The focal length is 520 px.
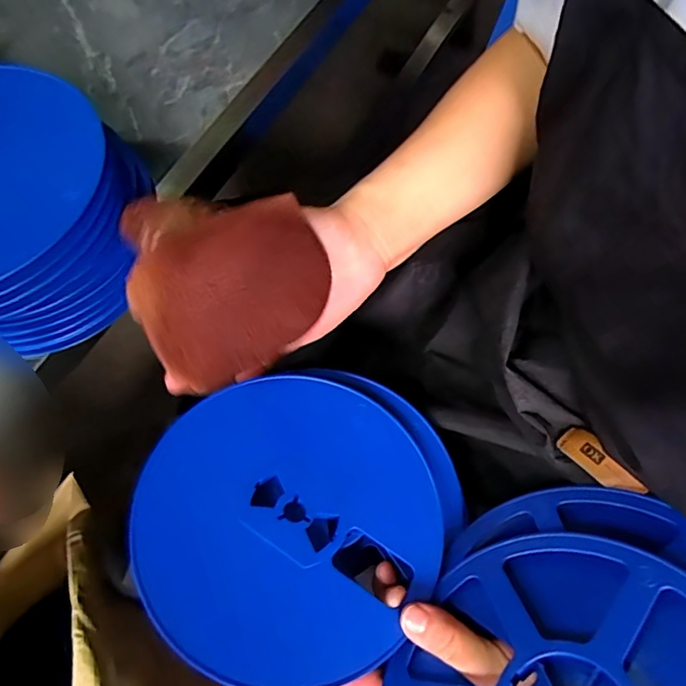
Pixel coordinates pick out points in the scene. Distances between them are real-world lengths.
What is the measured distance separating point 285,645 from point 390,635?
0.183 feet

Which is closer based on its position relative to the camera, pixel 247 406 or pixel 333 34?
pixel 247 406

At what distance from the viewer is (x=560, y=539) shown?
288 millimetres

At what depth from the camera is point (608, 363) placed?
0.888 ft

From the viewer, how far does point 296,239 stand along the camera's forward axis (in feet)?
0.990

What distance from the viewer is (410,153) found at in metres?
0.354

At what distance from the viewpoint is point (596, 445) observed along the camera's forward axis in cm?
33.0

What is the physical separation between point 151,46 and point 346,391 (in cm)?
40.5

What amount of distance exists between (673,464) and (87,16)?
2.054 feet

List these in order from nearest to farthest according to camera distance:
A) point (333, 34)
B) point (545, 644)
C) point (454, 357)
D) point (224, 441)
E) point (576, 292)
point (545, 644) → point (576, 292) → point (224, 441) → point (454, 357) → point (333, 34)

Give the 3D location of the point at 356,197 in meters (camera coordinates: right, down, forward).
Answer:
(0.009, -0.097, 0.349)

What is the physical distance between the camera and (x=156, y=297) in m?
0.258

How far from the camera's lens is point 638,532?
291 mm

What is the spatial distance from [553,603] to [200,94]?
0.489 metres

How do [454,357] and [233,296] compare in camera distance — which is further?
[454,357]

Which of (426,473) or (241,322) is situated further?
(426,473)

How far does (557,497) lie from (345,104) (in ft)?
3.074

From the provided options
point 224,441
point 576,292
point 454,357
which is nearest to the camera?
point 576,292

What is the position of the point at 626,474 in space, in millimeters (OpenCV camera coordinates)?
(175, 82, 323)

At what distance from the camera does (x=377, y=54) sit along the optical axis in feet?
3.552

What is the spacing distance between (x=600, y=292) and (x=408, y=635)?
0.205m

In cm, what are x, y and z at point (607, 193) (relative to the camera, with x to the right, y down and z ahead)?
(12.3, -7.0, 24.4)

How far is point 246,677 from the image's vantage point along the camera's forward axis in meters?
0.252
